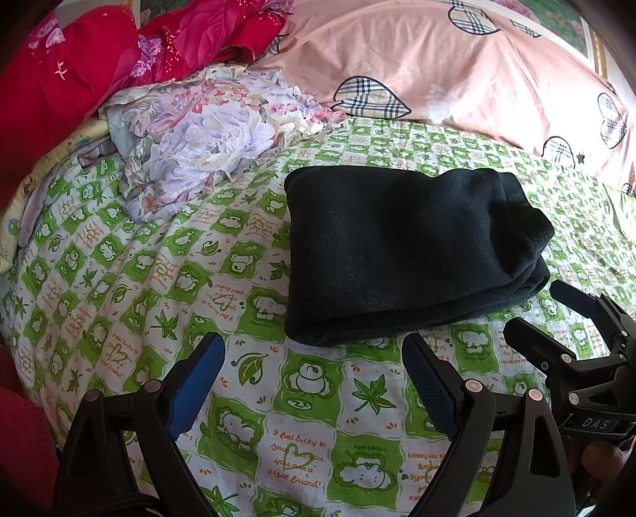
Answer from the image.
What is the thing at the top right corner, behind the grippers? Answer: It is a pale pink pillow or cushion with dark checked leaf shapes on it.
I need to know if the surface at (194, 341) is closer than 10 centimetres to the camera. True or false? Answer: false
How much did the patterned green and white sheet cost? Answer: Can't tell from the photo.
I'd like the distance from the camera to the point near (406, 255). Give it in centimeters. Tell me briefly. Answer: Roughly 15.1 centimetres from the viewpoint.
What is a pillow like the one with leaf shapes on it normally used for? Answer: It is normally used to support the head while resting or sleeping.
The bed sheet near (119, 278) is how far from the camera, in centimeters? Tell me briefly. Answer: That's 19.3 centimetres.
